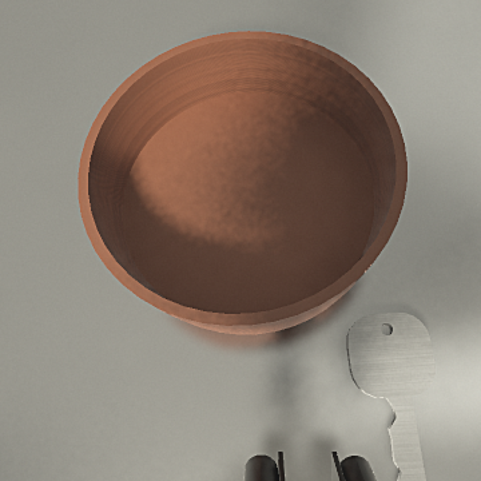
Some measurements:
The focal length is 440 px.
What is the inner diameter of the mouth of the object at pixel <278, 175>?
9.6 cm
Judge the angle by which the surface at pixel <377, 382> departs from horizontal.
0°
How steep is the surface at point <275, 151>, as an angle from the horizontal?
0°
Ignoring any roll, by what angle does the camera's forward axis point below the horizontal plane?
69°
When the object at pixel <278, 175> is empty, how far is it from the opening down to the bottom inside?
2.6 cm
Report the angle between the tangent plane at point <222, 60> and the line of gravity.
3°
